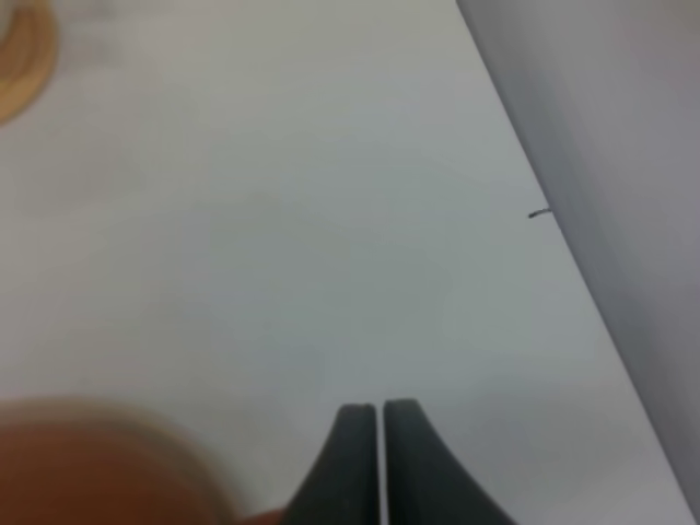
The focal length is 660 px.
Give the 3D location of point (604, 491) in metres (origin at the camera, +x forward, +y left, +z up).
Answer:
(0.250, -0.093, -0.085)

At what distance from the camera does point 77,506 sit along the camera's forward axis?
7.56 inches

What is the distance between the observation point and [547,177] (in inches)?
11.64

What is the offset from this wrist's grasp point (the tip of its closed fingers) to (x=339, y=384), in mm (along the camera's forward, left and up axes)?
(105, 7, -11)

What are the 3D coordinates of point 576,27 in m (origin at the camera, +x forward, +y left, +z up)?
(0.277, -0.092, 0.097)

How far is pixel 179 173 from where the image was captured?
233 millimetres

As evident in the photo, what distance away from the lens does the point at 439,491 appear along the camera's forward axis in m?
0.085

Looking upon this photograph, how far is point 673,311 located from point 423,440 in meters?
0.205

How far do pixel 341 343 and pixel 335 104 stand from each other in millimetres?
97

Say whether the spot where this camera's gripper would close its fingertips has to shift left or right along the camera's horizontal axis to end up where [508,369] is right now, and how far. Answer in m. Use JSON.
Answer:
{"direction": "right", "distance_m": 0.056}

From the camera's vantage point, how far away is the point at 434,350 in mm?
242

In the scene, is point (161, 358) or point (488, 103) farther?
point (488, 103)

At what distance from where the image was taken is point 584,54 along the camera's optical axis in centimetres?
27.6

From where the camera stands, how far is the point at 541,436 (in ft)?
0.810

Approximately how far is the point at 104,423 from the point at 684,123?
0.223 m

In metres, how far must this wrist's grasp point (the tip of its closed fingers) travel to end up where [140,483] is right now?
0.108

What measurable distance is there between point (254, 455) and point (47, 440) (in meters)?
0.060

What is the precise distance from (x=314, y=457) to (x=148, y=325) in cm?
6.8

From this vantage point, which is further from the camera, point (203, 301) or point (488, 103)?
point (488, 103)

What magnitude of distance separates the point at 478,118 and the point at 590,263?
0.078 m

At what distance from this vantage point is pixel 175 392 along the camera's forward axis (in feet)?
0.683

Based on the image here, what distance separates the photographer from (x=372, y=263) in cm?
24.7

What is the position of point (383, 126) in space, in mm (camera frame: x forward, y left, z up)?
(270, -13, 56)

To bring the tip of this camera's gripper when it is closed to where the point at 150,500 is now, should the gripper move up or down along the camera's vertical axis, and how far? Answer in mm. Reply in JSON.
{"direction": "down", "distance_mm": 40}

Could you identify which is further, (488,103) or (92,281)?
(488,103)
